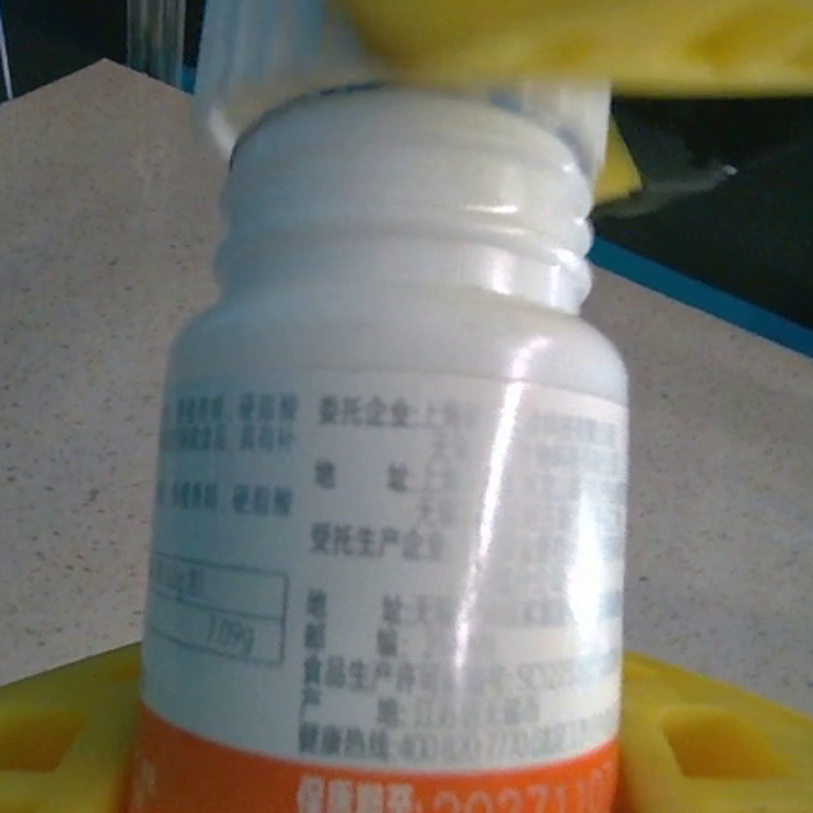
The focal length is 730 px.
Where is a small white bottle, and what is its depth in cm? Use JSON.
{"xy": [385, 505], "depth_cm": 5.4}
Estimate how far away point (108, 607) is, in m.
0.31
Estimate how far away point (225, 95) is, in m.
0.07
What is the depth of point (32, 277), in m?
0.44
